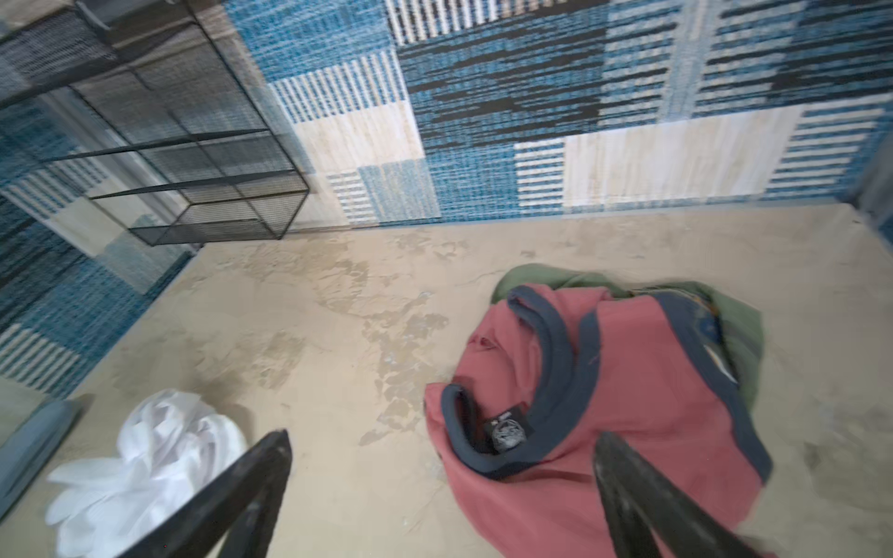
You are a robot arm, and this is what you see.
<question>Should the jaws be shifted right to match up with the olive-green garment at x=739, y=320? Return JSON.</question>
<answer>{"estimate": true}</answer>
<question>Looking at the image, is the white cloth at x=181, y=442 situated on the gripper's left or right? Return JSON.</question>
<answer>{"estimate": "left"}</answer>
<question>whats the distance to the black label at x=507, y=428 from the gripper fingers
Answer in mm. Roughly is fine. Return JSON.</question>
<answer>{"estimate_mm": 180}</answer>
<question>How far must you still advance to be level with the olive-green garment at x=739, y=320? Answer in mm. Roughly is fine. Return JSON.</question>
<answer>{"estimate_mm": 166}</answer>
